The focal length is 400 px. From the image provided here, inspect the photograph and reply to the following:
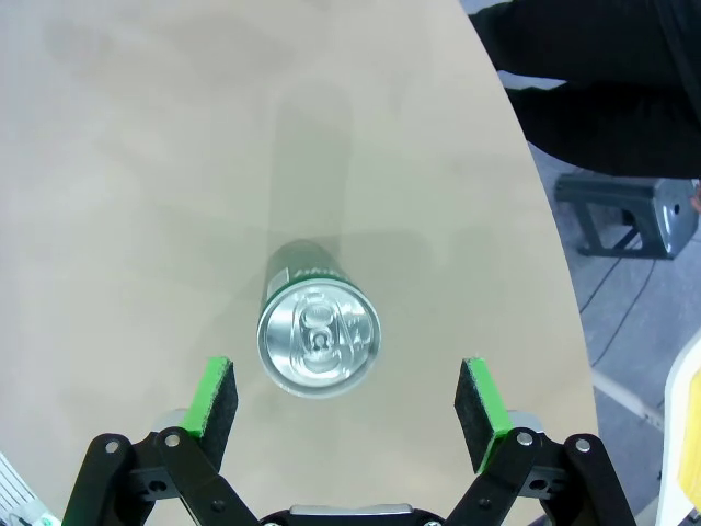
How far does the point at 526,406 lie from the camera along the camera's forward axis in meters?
0.343

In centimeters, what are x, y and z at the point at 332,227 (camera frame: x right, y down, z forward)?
(-1.4, -3.1, 28.0)

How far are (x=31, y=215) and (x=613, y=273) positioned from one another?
166.1cm

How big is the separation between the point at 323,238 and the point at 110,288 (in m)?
0.167

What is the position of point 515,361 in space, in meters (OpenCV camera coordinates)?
(0.148, 0.081, 0.329)

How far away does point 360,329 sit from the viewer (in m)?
0.160

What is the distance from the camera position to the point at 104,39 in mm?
222

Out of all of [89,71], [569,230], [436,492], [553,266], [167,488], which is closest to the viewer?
[167,488]

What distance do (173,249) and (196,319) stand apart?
0.054m

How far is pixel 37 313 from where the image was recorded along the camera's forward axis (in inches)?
9.88

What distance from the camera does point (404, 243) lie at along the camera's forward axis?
0.291 meters

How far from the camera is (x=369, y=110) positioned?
0.269m

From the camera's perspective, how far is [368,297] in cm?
29.4

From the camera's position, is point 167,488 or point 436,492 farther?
point 436,492

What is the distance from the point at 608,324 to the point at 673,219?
60.8 cm

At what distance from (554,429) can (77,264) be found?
1.542ft

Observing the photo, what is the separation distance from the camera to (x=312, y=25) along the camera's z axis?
0.818ft

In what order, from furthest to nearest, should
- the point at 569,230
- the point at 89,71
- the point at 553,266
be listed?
the point at 569,230 → the point at 553,266 → the point at 89,71

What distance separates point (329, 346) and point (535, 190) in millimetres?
239

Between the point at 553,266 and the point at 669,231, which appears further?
the point at 669,231

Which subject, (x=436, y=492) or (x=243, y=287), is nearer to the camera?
(x=243, y=287)

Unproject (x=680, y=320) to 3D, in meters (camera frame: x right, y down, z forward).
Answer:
(1.607, 0.241, 1.442)

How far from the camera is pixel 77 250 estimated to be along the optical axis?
0.819 feet
